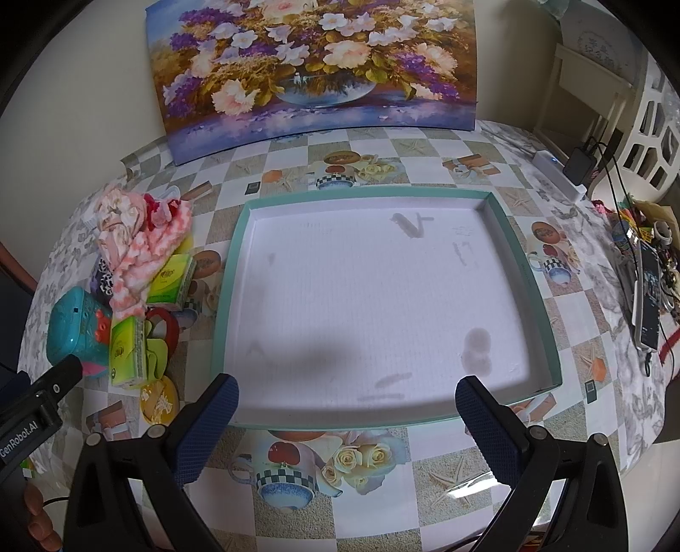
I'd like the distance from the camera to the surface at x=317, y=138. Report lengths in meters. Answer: 0.38
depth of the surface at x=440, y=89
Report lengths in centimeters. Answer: 33
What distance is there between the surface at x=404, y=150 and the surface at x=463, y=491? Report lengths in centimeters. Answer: 43
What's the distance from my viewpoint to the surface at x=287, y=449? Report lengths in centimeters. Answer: 18
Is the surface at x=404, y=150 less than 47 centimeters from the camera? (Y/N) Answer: Y
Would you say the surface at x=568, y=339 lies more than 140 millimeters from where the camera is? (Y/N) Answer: Y
